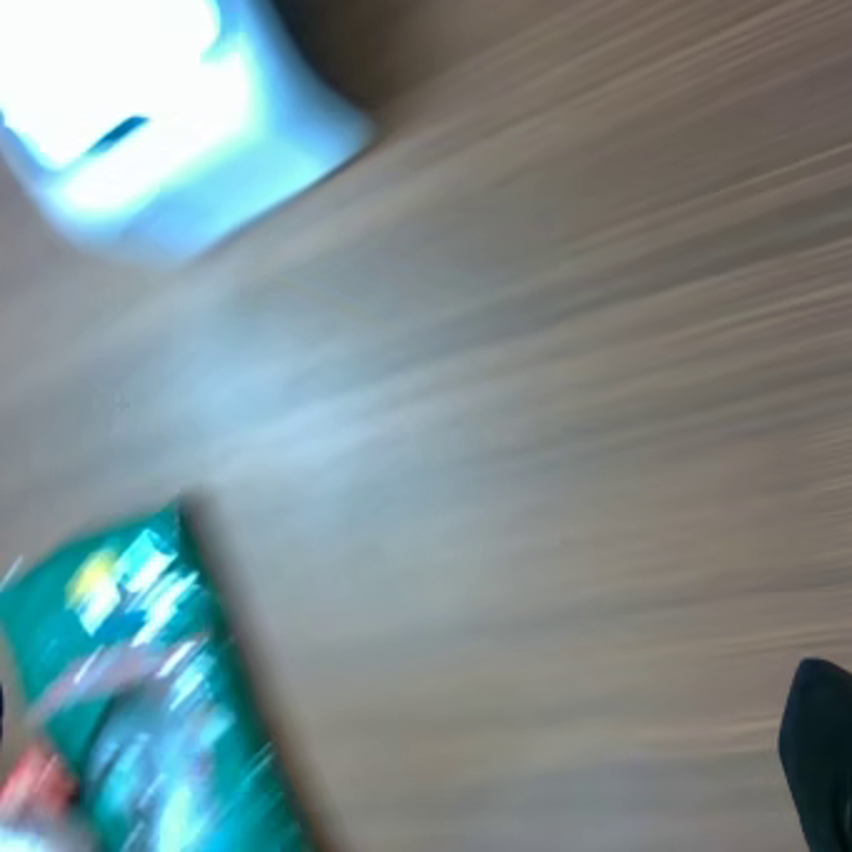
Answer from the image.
Prompt: Is the green packet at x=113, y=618 inside 20 cm of the manipulator's finger tips? Reply YES or NO.
Response: NO

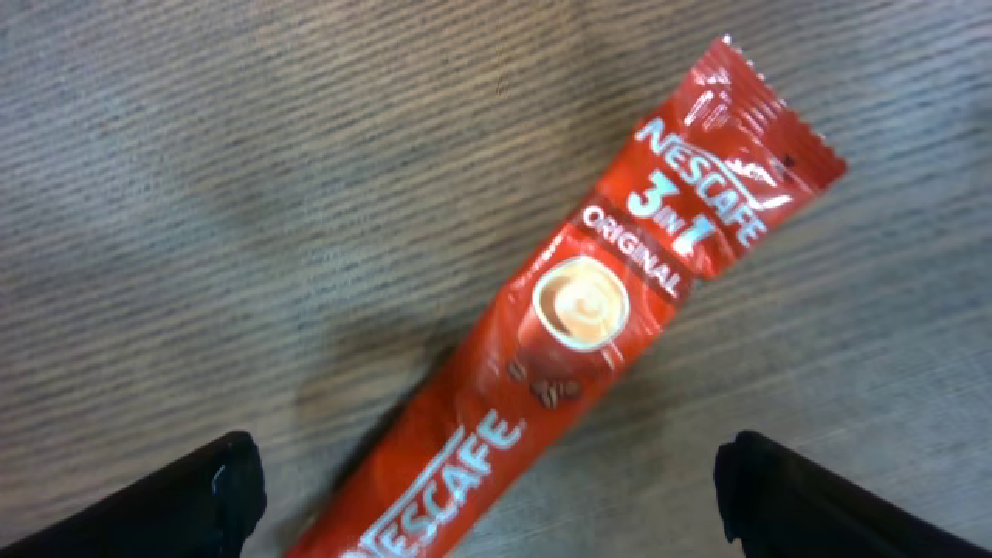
Prompt: Is the red-and-white packet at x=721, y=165 inside 20 cm of the manipulator's finger tips? Reply YES or NO.
Response: YES

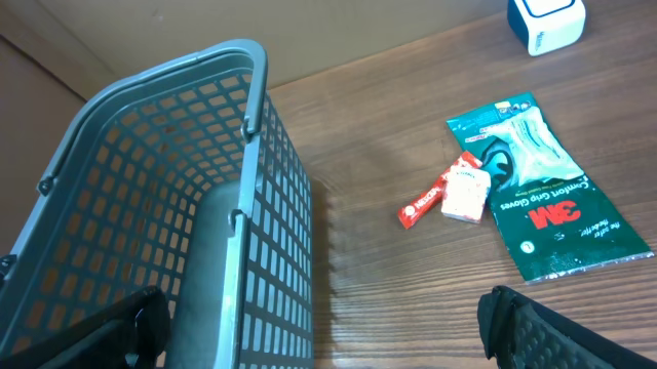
Prompt: Is the small red-and-white packet at x=468, y=180 inside 100 cm of the manipulator's finger tips? Reply YES or NO.
Response: YES

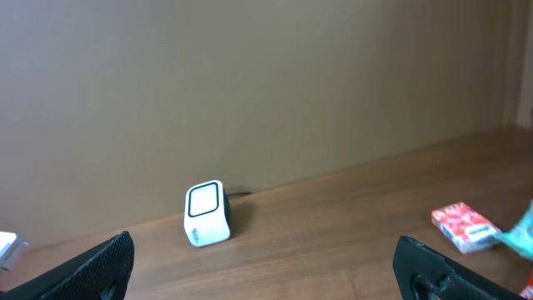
Prompt: Is the teal packet at x=517, y=238 inside 30 cm of the manipulator's finger tips? Reply YES or NO.
Response: NO

